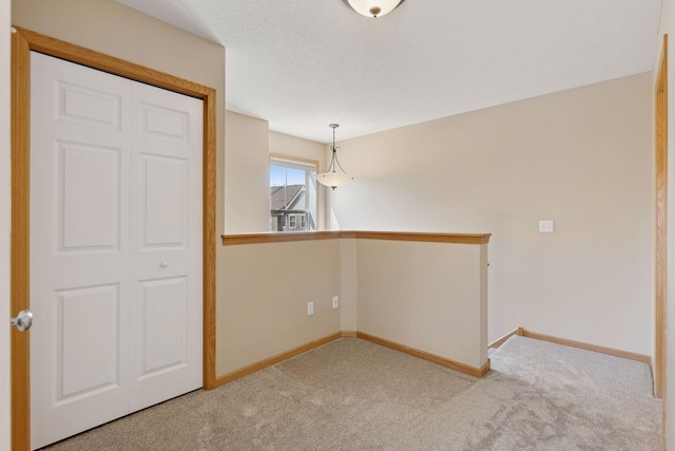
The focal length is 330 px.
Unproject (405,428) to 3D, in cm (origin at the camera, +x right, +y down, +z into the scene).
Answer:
(38, 113, 184)

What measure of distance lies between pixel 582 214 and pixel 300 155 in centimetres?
370

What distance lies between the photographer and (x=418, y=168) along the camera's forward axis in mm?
4340

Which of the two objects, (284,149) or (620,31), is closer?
(620,31)

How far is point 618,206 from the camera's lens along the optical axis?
2.87m

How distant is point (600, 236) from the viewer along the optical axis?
295cm

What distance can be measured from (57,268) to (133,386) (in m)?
0.82

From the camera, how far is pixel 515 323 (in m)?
3.44

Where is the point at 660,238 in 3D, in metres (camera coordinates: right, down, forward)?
(2.10, 0.08, 2.14)

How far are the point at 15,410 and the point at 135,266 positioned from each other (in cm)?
82

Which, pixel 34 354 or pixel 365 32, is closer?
pixel 34 354

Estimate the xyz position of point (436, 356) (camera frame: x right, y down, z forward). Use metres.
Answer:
(0.80, 1.06, 2.67)

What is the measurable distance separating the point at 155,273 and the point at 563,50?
3.21 m

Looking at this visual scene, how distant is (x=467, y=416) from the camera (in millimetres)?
1940

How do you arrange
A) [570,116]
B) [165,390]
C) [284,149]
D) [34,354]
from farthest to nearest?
1. [284,149]
2. [570,116]
3. [165,390]
4. [34,354]

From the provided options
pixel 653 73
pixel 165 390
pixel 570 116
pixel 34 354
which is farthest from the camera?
pixel 570 116

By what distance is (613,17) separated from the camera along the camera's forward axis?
200 cm

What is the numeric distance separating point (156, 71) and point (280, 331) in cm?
205

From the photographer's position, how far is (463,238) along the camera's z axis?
8.20ft

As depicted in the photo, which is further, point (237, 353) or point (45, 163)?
point (237, 353)

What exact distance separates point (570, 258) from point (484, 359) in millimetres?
1426

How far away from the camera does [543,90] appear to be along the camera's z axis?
314 centimetres

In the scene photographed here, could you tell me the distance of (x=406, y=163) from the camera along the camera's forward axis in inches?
176
